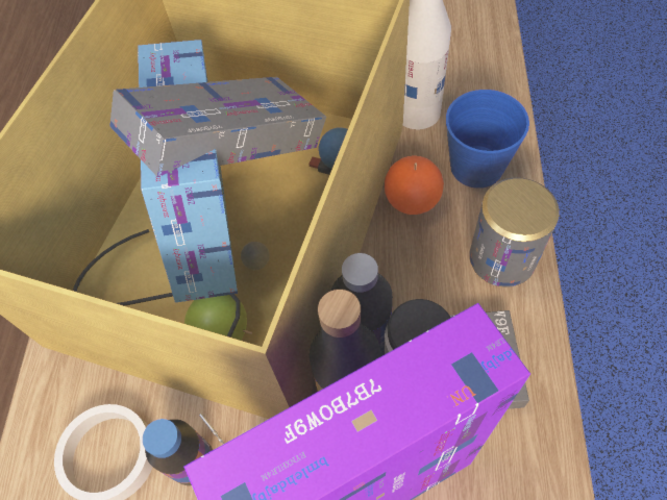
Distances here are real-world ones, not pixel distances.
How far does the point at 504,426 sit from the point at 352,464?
0.323 meters

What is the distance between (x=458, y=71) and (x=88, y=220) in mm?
511

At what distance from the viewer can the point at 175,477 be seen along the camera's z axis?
579 millimetres

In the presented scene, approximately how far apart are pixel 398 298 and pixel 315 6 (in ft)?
1.079

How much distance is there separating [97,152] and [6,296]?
0.704ft

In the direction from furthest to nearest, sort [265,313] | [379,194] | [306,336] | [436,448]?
[379,194] → [265,313] → [306,336] → [436,448]

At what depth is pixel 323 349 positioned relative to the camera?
1.629 feet

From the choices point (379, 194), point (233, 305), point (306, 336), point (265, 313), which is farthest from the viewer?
point (379, 194)

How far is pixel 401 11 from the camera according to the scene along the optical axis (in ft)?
2.034

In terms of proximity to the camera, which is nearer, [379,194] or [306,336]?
[306,336]

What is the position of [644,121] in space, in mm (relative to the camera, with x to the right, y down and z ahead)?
(917, -379, 1877)

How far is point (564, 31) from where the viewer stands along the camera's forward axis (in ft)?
6.801

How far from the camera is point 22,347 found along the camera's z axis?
1085 millimetres

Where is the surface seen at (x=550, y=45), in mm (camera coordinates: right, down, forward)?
(699, -659, 2048)

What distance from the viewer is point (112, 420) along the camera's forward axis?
2.151 feet

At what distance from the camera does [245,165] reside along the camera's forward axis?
801 millimetres

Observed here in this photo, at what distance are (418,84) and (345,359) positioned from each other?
388 millimetres

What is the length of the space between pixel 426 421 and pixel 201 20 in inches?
22.93

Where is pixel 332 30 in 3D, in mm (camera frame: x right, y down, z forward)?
(-1, -243, 707)

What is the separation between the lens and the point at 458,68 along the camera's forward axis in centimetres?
86.3

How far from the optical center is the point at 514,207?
0.622m

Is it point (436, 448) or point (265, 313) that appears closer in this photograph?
point (436, 448)
